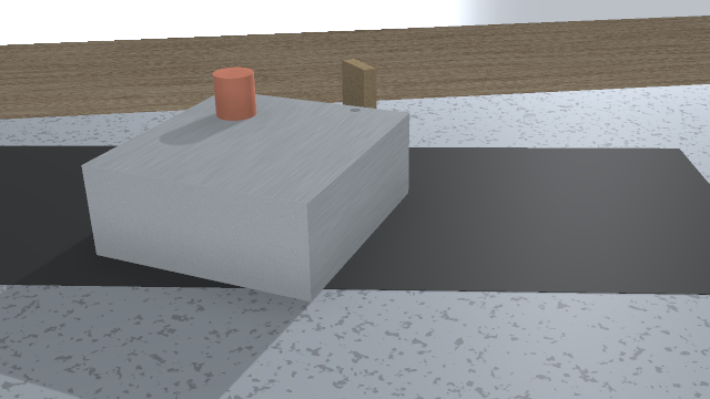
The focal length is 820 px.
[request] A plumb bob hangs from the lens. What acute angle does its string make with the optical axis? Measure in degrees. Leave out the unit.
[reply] 65
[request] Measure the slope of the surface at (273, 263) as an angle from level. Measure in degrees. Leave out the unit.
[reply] 90
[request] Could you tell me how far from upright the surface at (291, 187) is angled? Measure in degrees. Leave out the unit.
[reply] 90
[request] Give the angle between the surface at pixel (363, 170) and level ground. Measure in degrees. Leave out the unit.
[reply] 90
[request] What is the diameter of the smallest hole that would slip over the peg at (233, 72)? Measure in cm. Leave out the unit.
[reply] 3.2
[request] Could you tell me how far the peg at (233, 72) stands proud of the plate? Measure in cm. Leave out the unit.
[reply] 3.4
